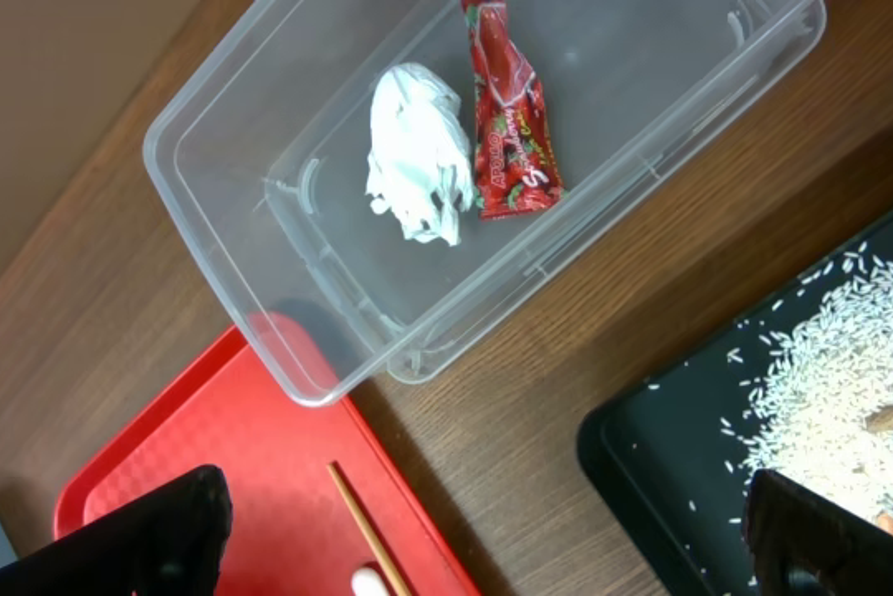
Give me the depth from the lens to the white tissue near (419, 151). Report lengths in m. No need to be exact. Close to 0.32m.
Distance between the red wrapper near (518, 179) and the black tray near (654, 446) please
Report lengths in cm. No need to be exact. 17cm or so.
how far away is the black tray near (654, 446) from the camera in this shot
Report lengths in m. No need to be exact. About 0.31m from the camera.
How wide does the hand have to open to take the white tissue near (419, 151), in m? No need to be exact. 0.06m wide.
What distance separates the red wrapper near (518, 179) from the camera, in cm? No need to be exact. That's 31cm.
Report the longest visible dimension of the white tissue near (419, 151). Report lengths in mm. 101mm.
